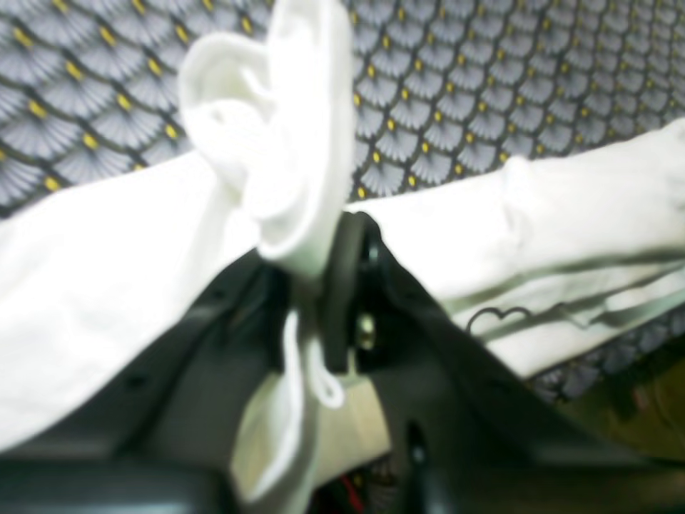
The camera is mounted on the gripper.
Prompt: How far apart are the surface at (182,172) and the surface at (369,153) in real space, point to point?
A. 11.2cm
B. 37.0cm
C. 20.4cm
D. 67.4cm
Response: A

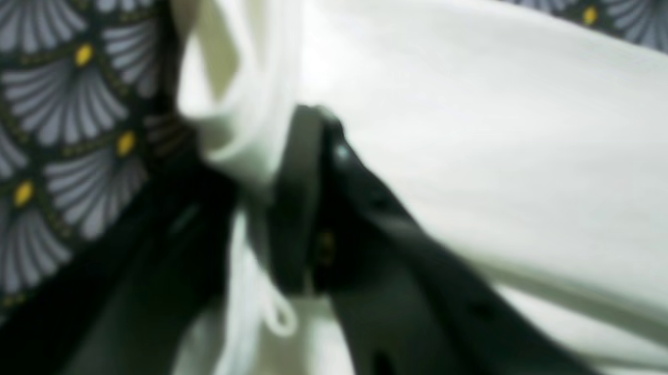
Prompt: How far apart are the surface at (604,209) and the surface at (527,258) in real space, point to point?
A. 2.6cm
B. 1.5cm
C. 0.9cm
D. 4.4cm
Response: A

